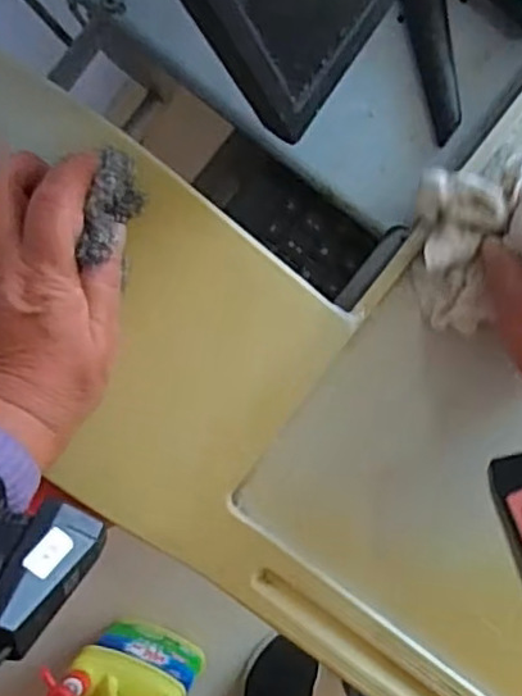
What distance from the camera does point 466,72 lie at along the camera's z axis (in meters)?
0.491

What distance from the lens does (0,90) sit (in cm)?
49.5

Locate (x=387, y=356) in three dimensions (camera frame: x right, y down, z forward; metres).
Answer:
(0.077, 0.006, 0.457)

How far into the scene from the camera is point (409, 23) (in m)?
0.497

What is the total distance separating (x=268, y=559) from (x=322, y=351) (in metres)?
0.129

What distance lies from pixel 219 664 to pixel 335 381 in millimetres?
779

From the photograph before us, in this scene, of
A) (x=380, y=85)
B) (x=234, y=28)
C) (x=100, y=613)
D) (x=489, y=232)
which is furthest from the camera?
(x=100, y=613)

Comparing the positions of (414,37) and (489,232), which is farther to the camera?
(414,37)

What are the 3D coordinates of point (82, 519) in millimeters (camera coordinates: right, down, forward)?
(-84, 83, 372)

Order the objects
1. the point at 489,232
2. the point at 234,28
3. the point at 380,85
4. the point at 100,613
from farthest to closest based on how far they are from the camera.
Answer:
the point at 100,613 > the point at 380,85 > the point at 489,232 > the point at 234,28

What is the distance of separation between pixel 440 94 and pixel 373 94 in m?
0.041

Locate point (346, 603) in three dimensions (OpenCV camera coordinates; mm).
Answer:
(52, 156, 451)

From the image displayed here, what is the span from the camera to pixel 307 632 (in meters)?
0.451

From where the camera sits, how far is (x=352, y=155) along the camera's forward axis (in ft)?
1.633

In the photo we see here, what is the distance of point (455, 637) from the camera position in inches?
17.41

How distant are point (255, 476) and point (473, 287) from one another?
0.168 metres

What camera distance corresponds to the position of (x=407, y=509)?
457mm

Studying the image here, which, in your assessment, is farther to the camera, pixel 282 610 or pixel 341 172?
pixel 341 172

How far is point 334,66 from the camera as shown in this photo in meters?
0.401

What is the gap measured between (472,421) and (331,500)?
0.325ft

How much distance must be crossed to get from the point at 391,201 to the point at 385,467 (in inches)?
6.66

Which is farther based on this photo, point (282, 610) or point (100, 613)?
point (100, 613)

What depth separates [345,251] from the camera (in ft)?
1.736
